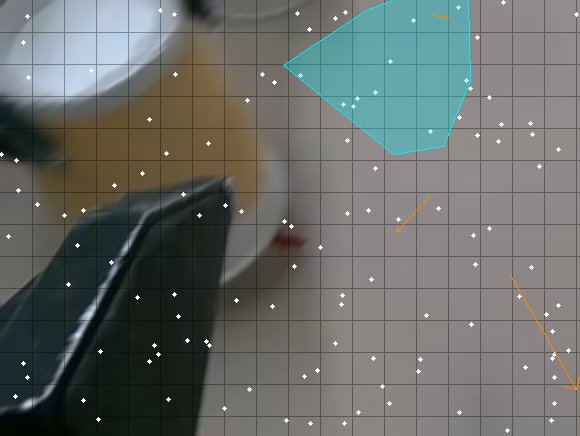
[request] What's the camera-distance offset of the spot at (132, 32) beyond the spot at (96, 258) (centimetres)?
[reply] 16.1
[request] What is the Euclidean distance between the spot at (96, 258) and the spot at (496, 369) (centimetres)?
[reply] 22.8
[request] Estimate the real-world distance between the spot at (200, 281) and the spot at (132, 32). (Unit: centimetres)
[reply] 15.7
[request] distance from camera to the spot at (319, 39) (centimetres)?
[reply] 38.0
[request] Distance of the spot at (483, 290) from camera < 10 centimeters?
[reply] No.
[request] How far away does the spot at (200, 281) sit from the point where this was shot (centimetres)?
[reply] 9.2
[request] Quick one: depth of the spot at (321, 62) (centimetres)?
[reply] 37.1
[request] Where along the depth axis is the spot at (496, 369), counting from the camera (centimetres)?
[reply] 28.0
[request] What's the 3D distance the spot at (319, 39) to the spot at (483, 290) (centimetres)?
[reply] 14.7
